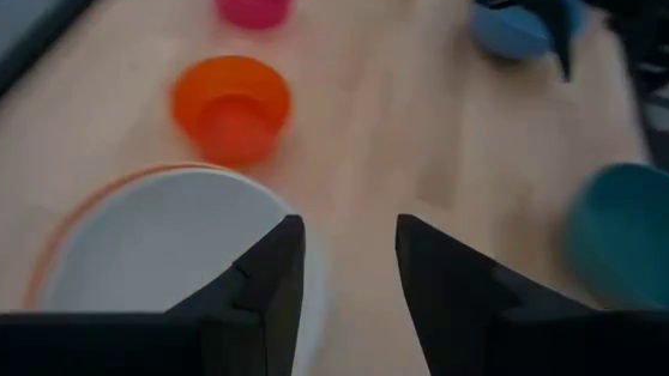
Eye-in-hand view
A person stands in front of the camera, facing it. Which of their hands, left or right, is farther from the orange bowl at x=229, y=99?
left
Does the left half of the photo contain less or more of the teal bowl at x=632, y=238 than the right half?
less
